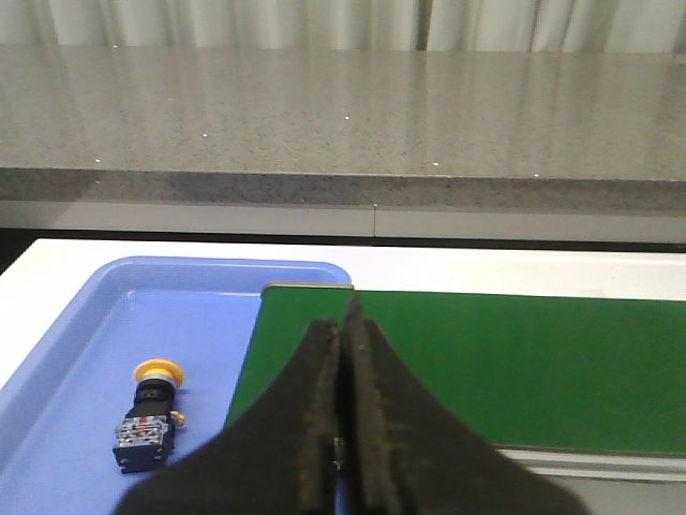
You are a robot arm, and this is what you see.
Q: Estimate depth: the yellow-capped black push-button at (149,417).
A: 375 mm
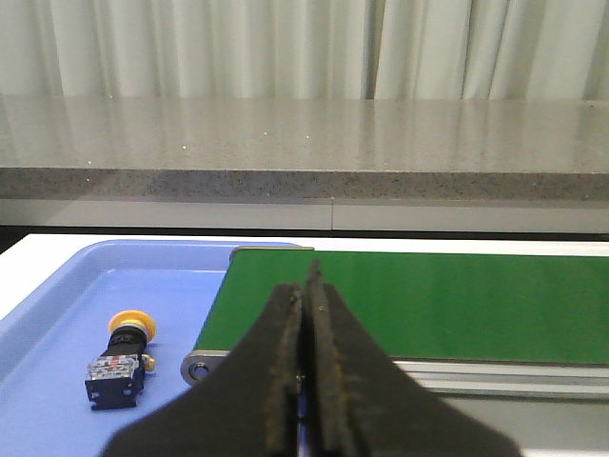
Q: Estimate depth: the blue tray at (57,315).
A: 445 mm
